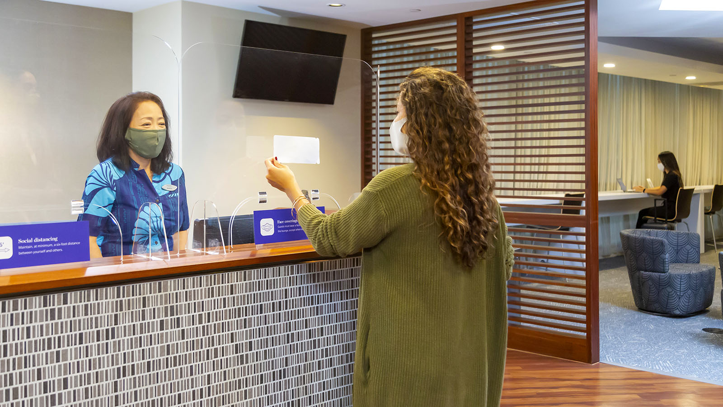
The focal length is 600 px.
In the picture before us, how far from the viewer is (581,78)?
12.7 feet

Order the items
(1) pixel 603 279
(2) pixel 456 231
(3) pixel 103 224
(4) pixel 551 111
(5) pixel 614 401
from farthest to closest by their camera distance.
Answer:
(1) pixel 603 279
(4) pixel 551 111
(5) pixel 614 401
(3) pixel 103 224
(2) pixel 456 231

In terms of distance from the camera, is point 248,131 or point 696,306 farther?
point 696,306

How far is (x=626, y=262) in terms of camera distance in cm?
506

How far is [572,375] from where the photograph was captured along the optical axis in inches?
143

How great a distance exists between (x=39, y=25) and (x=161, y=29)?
2900 mm

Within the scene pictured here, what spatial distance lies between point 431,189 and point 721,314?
15.4 feet

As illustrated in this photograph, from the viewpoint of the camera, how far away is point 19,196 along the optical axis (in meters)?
1.60

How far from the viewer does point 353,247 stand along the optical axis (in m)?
1.46

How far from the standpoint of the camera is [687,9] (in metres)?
4.80

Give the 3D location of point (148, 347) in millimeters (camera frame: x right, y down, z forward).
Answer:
(-540, 364, 1527)

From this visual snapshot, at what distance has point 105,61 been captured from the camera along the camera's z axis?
176cm

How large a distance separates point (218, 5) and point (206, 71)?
2.57 meters

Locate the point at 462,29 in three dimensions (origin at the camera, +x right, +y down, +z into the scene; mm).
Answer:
(736, -1264, 4371)

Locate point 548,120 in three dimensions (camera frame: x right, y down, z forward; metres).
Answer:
(1.23, -0.55, 3.97)

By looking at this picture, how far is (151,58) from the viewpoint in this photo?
5.77 feet

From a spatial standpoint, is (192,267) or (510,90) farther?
(510,90)

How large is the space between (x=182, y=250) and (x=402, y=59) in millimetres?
3676

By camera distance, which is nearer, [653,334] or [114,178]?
[114,178]

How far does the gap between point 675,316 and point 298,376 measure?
13.6 ft

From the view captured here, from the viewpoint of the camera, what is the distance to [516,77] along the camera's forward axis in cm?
733

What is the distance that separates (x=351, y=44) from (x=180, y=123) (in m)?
3.50

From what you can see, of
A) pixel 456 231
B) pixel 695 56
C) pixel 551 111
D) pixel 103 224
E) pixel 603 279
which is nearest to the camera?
pixel 456 231
